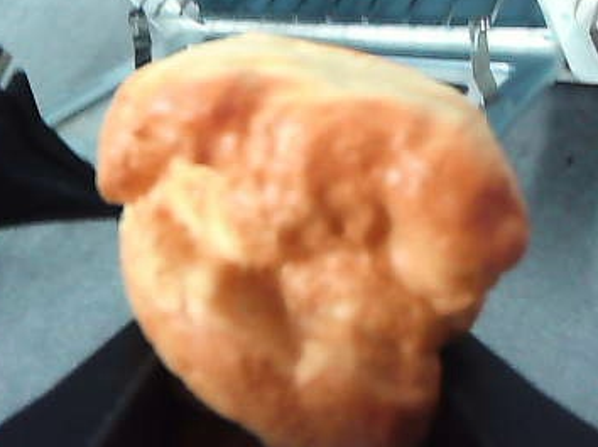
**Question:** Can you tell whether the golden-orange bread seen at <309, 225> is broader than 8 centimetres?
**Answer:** no

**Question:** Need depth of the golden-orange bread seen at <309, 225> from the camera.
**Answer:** about 81 millimetres

